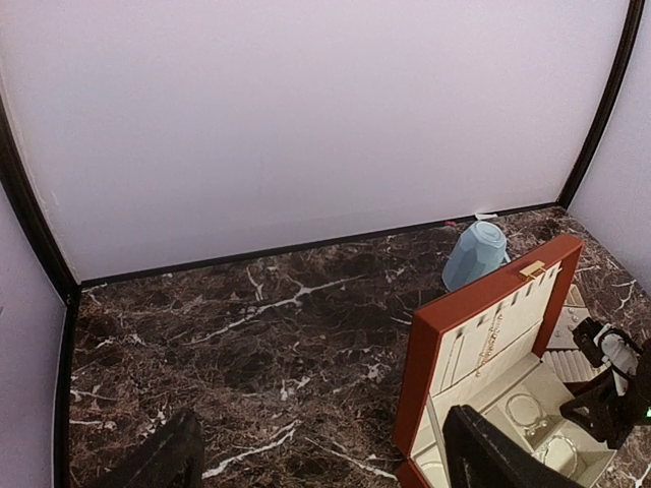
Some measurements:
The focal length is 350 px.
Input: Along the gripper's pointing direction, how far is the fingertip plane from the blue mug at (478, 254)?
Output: ~14.2in.
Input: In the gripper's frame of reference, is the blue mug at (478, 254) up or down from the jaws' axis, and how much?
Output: 4.5in down.
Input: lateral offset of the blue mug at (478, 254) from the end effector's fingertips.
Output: 9.0in to the right.
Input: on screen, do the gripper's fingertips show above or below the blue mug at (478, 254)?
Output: Below.
